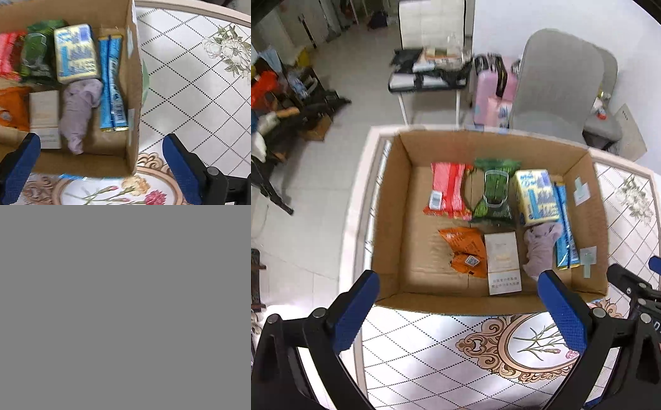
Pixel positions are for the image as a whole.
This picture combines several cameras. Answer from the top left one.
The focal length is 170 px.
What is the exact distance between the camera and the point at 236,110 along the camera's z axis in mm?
330

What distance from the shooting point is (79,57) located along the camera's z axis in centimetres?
25.5

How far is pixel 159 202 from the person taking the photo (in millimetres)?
299

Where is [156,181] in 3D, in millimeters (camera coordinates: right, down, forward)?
(64, 154, 303)

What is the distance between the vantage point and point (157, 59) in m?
0.32

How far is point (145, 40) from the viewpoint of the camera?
1.065ft

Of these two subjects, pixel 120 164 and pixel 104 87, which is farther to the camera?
pixel 104 87

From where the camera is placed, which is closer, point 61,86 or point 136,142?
point 136,142

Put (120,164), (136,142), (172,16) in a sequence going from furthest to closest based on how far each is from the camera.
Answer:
(172,16)
(120,164)
(136,142)

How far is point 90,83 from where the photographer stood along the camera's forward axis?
258 mm

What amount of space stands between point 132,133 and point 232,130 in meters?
0.25

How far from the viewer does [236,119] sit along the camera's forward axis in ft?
1.08

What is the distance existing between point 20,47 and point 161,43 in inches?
11.54

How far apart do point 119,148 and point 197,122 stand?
16.3cm

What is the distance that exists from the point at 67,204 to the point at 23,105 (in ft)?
0.70

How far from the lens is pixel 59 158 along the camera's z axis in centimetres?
24.9

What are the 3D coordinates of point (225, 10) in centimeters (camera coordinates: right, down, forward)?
(28.0, -23.4, 35.2)
